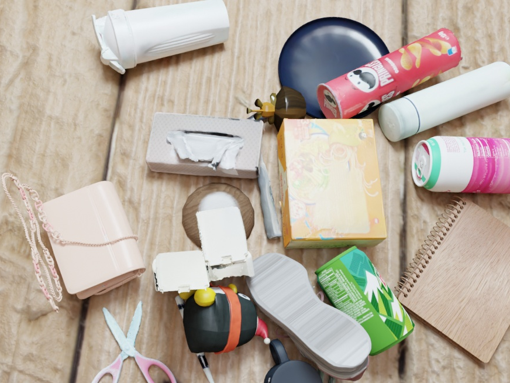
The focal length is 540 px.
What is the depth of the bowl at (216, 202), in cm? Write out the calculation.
Edge pixels: (181, 217), (254, 217)
Physical size ≈ 11.5 cm
Size in the image = 254 - 181 = 73 px
Distance from the camera = focal length × physical size / size in the image = 540 × 11.5 / 73 = 85.1 cm
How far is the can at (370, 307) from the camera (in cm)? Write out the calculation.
Edge pixels: (333, 257), (395, 344)
Physical size ≈ 15.7 cm
Size in the image = √((395 - 333)² + (344 - 257)²) = 107 px
Distance from the camera = focal length × physical size / size in the image = 540 × 15.7 / 107 = 79.2 cm
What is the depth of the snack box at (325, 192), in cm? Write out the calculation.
Edge pixels: (332, 118), (332, 247)
Physical size ≈ 20.0 cm
Size in the image = 247 - 118 = 129 px
Distance from the camera = focal length × physical size / size in the image = 540 × 20.0 / 129 = 83.7 cm
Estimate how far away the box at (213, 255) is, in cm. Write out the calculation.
Edge pixels: (151, 266), (247, 242)
Physical size ≈ 13.4 cm
Size in the image = √((247 - 151)² + (266 - 242)²) = 99 px
Distance from the camera = focal length × physical size / size in the image = 540 × 13.4 / 99 = 73.1 cm
